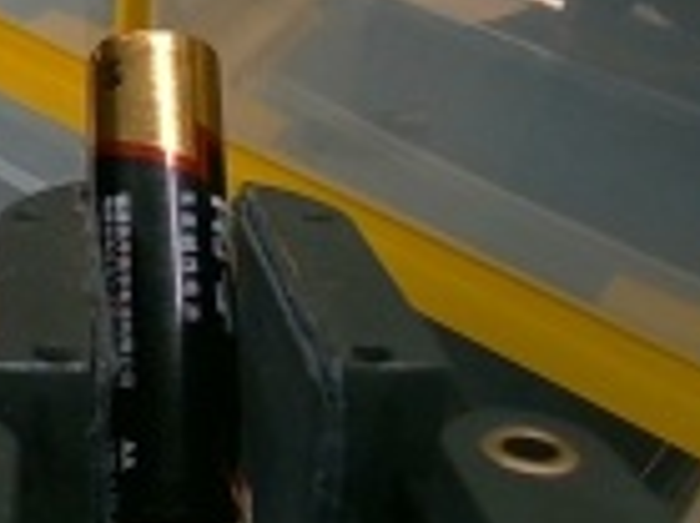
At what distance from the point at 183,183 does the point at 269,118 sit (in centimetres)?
10.4

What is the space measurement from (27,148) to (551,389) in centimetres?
11.0

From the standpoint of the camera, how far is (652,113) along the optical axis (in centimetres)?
16.0

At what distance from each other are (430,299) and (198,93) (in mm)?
101

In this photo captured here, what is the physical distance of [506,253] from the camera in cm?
18.6

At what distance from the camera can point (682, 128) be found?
16.0 centimetres

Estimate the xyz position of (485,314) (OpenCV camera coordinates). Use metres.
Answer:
(0.020, 0.008, 0.188)

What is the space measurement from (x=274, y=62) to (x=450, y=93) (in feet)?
0.101

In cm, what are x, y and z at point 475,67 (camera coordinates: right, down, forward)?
(1.7, -2.9, 17.0)

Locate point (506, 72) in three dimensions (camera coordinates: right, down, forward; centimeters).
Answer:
(2.1, -2.8, 16.8)

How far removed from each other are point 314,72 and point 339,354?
12.1cm

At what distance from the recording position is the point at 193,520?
0.086m

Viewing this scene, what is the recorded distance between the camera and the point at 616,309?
0.180m

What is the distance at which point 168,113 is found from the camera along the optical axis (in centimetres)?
9.5

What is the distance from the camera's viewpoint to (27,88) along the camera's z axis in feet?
0.691

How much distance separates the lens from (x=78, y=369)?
0.068 metres

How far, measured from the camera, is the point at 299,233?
8.6 cm

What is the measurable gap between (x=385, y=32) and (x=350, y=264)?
97 millimetres
